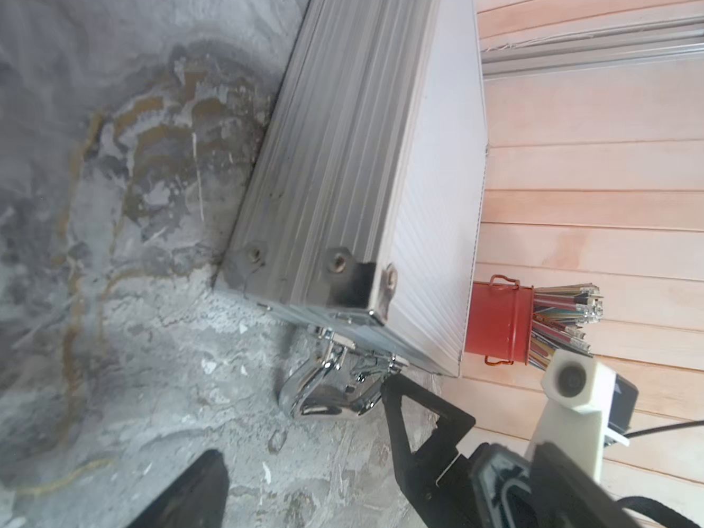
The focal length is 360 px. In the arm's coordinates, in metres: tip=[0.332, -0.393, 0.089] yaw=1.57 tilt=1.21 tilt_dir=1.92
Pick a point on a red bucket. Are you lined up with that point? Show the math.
Red bucket: at (500, 303)
Going straight down, the gripper lands at: (183, 406)
Error right in the picture ≈ 0.362 m
Error up in the picture ≈ -0.046 m (measured parallel to the ground, though from here the point appears above the landing spot)
Picture right, in the arm's axes = (cos(yaw), sin(yaw)) = (cos(1.57), sin(1.57)) = (0.001, 1.000)
Picture up, in the arm's axes = (-sin(yaw), cos(yaw)) = (-1.000, 0.001)
Move = error right * picture right + error up * picture up = 0.362 * (0.001, 1.000) + (-0.046) * (-1.000, 0.001) = (0.046, 0.362) m
Target = tip + move = (0.332, -0.393) + (0.046, 0.362) = (0.378, -0.031) m
Distance to move = sqrt(0.046^2 + 0.362^2) = 0.365 m
Lined up (within 0.02 m)? 0.365 >= 0.02, so no
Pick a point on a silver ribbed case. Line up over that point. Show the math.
Silver ribbed case: at (355, 239)
Going straight down, the gripper lands at: (183, 406)
Error right in the picture ≈ 0.026 m
Error up in the picture ≈ 0.053 m
Picture right, in the arm's axes = (cos(yaw), sin(yaw)) = (cos(1.57), sin(1.57)) = (0.001, 1.000)
Picture up, in the arm's axes = (-sin(yaw), cos(yaw)) = (-1.000, 0.001)
Move = error right * picture right + error up * picture up = 0.026 * (0.001, 1.000) + 0.053 * (-1.000, 0.001) = (-0.053, 0.026) m
Target = tip + move = (0.332, -0.393) + (-0.053, 0.026) = (0.279, -0.367) m
Distance to move = sqrt((-0.053)^2 + 0.026^2) = 0.059 m
Already lined up (within 0.02 m)? 0.059 >= 0.02, so no
